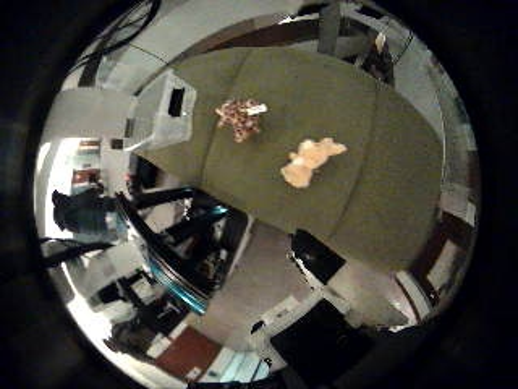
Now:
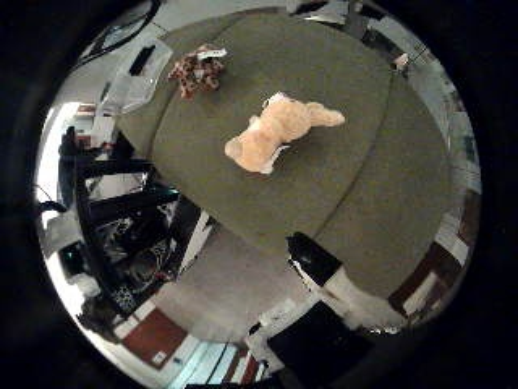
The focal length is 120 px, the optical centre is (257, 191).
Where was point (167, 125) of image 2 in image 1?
[217, 159]
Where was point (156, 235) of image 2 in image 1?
[206, 250]
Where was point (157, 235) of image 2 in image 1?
[207, 249]
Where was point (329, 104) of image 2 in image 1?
[336, 138]
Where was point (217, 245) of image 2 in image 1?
[255, 252]
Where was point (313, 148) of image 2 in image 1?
[329, 166]
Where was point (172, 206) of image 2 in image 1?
[221, 222]
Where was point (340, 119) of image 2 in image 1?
[344, 148]
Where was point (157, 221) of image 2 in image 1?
[207, 237]
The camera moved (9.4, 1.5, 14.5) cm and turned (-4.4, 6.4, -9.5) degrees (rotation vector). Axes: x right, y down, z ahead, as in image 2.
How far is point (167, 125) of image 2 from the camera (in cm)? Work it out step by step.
Same point in image 1: (217, 159)
Lens distortion: too large to triangulate
Depth ≈ 28.6 cm
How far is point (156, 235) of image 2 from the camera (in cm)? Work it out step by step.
Same point in image 1: (206, 250)
Lens distortion: too large to triangulate
Depth ≈ 44.2 cm
